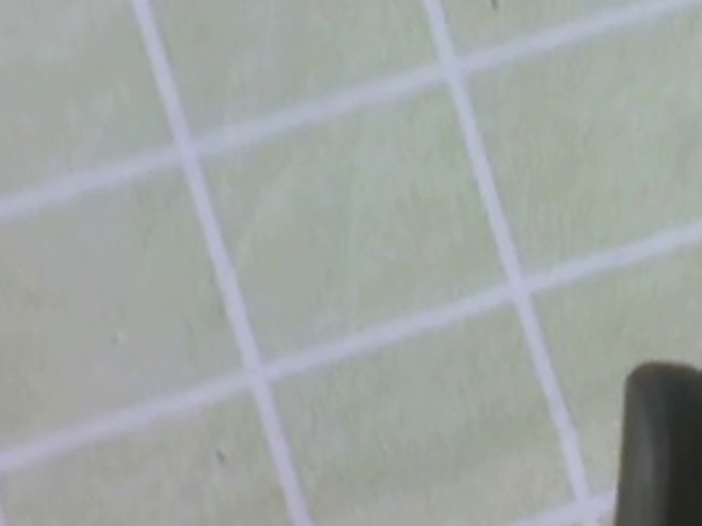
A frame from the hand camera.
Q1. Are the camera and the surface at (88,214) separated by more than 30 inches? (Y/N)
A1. N

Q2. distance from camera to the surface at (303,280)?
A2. 10.7 inches

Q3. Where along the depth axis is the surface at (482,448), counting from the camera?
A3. 10.9 inches

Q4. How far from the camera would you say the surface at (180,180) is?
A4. 10.6 inches

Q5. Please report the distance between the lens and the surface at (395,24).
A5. 10.7 inches

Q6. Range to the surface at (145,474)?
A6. 10.6 inches

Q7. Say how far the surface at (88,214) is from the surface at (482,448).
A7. 3.1 inches

